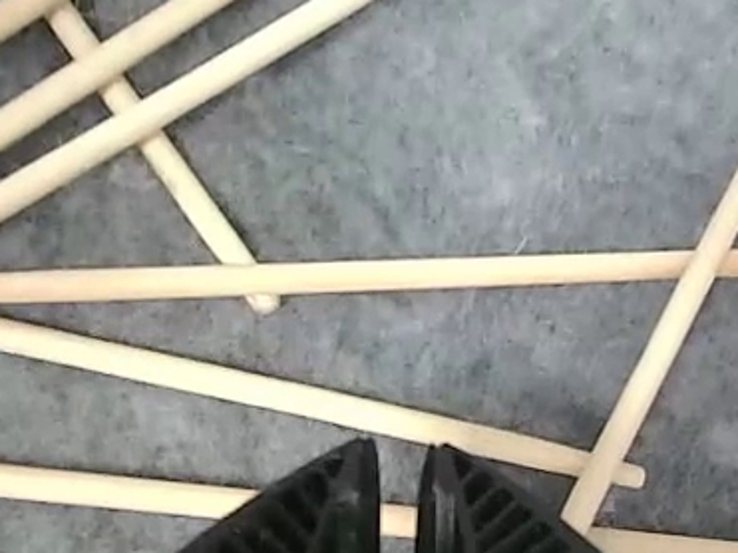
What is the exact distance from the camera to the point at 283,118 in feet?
0.572

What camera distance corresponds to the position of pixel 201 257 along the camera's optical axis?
169 millimetres

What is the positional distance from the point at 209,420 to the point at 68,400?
0.025 meters

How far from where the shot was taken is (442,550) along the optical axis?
0.391ft

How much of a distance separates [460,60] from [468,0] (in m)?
0.012

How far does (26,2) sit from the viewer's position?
0.168 m

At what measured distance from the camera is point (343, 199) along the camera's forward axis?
17.3 cm

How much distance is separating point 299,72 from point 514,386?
73 mm

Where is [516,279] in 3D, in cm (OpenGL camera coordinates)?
(2.8, -0.1, -16.9)

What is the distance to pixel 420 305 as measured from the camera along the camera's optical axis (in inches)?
6.76

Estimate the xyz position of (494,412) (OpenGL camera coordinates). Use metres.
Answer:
(0.024, -0.026, -0.171)

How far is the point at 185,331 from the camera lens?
16.7cm

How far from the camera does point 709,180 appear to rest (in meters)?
0.181

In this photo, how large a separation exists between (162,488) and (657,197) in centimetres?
11.0

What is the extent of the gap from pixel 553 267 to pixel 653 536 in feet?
0.182

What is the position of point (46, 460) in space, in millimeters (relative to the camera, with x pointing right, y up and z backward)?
(-57, -33, -163)

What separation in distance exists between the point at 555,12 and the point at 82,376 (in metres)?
0.115

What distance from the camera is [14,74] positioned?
0.171m
